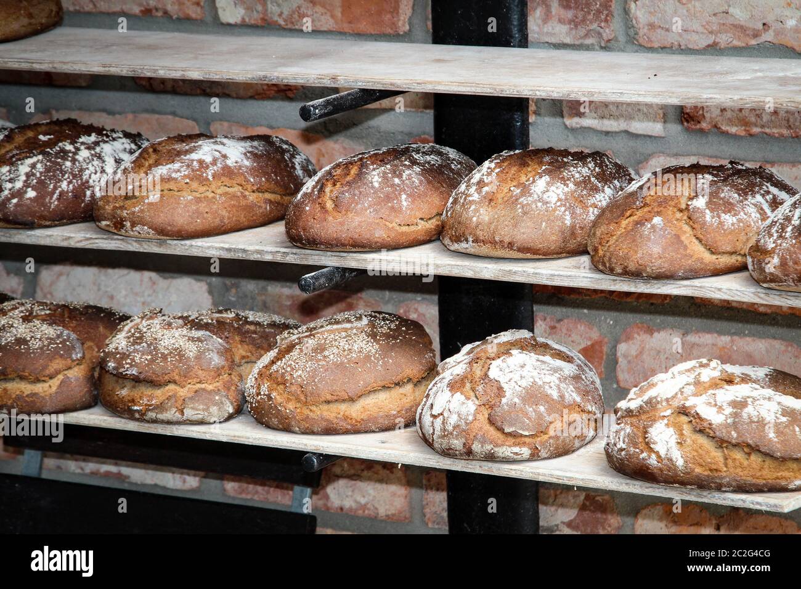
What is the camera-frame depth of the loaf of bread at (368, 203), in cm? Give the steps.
Opposite edges: (287, 237), (476, 164)
Actual span across the view ≈ 22.0 cm
Span in pixels = sqrt((476 - 287)^2 + (237 - 164)^2) = 203 px
Focal length ≈ 2020 px
Depth = focal length * actual span / span in pixels = 2020 * 22.0 / 203 = 218.9 cm
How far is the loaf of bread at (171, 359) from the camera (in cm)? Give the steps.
Opposite edges: (98, 381), (244, 381)
Actual span across the view ≈ 16.5 cm
Span in pixels = 244 - 98 = 146 px
Depth = focal length * actual span / span in pixels = 2020 * 16.5 / 146 = 228.3 cm
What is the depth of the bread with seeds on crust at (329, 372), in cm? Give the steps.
Opposite edges: (248, 378), (436, 368)
Actual span across the view ≈ 20.9 cm
Span in pixels = sqrt((436 - 248)^2 + (378 - 368)^2) = 188 px
Depth = focal length * actual span / span in pixels = 2020 * 20.9 / 188 = 224.6 cm
